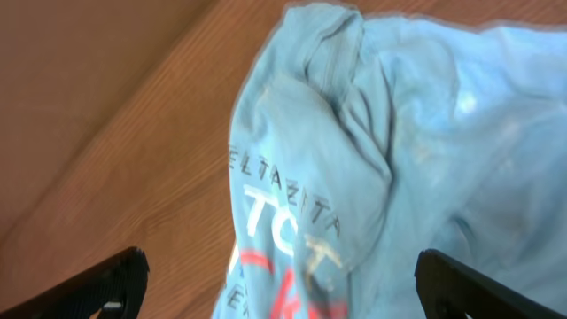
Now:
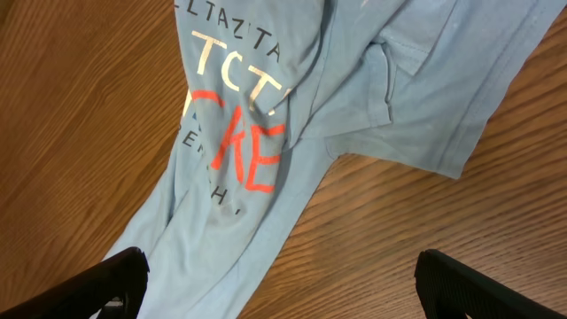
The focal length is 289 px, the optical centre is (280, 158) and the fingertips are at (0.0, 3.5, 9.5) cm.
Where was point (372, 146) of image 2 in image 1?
out of view
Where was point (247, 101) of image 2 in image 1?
[302, 273]
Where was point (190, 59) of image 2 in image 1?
[240, 216]
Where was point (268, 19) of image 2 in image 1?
[327, 193]
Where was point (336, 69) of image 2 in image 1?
[405, 244]
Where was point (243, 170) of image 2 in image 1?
out of view
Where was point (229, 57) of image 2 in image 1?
[281, 217]
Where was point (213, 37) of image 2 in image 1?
[265, 196]
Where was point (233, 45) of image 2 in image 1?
[286, 208]
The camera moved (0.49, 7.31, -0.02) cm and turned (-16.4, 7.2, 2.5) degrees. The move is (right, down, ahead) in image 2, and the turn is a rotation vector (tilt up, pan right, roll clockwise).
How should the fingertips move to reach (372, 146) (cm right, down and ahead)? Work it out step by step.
Match in image 1: out of view, so can't triangulate
Depth by eye ≈ 22.4 cm
Right of the camera = (x - centre x) × depth / focal length = (372 - 280) × 22.4 / 289 = 7.1 cm
Down from the camera = (y - centre y) × depth / focal length = (146 - 158) × 22.4 / 289 = -0.9 cm
Offset = (right, down, depth) - fingertips = (7.1, -0.9, 22.4) - (0.0, 3.5, 9.5) = (7.1, -4.4, 12.9) cm
Between the fingers? no
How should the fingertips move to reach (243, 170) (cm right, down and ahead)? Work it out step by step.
Match in image 1: out of view, so can't triangulate
Depth by eye ≈ 25.8 cm
Right of the camera = (x - centre x) × depth / focal length = (243 - 280) × 25.8 / 289 = -3.3 cm
Down from the camera = (y - centre y) × depth / focal length = (170 - 158) × 25.8 / 289 = 1.1 cm
Offset = (right, down, depth) - fingertips = (-3.3, 1.1, 25.8) - (0.0, 3.5, 9.5) = (-3.3, -2.4, 16.3) cm
Between the fingers? no
